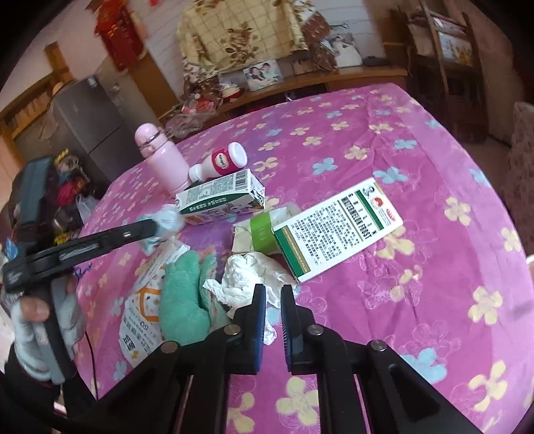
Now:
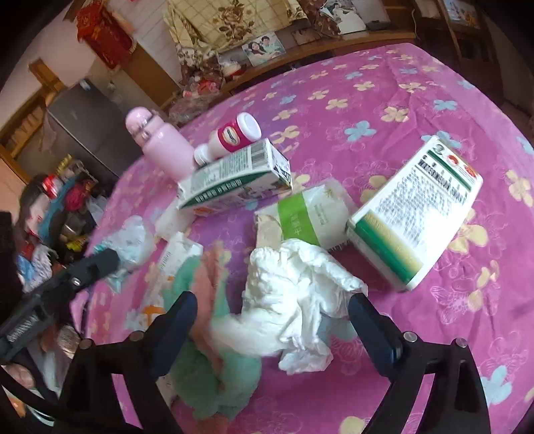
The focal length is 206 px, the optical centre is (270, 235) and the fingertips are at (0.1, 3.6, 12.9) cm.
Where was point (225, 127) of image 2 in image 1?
[218, 153]
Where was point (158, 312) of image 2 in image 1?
[150, 292]
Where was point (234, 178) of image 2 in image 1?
[221, 196]
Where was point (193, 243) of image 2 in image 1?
[182, 244]
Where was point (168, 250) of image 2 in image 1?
[161, 248]
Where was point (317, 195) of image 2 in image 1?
[280, 214]
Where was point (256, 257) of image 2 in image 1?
[232, 259]
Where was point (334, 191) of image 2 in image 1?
[292, 212]
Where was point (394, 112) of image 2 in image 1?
[357, 151]
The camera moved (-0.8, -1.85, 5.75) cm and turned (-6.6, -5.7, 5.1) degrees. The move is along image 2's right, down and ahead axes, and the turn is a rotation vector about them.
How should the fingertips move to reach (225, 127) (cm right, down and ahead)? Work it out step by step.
Same point in image 1: (218, 153)
Lens distortion: too large to triangulate
Depth ~ 25.9 cm
Right of the camera ~ -6.4 cm
Down from the camera ~ -15.5 cm
Offset = (right, down, depth) - fingertips = (-6.4, -15.5, 25.9) - (0.1, 3.6, 12.9) = (-6.5, -19.1, 13.0) cm
Between the fingers? no
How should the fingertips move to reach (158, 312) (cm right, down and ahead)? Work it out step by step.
Same point in image 1: (150, 292)
Lens distortion: significant, but it mostly cancels in the depth
Without the rotation = (150, 292) rotated by (6.6, 5.7, -5.1) degrees = (183, 274)
Parallax in y = 274 - 312 = -38 px
Pixels from centre = 274 - 235 = 39 px
Depth = (focal length * move down - pixels from centre * move ahead) / parallax = (206 * (-1.85) - 39 * 5.75) / (-38) = (-381.1 - 224.25) / (-38) = -605.35 / (-38) = 15.9 cm
Right of the camera ~ -10.3 cm
Down from the camera ~ 7.1 cm
Offset = (right, down, depth) - fingertips = (-10.3, 7.1, 15.9) - (0.1, 3.6, 12.9) = (-10.4, 3.5, 3.0) cm
Between the fingers? no
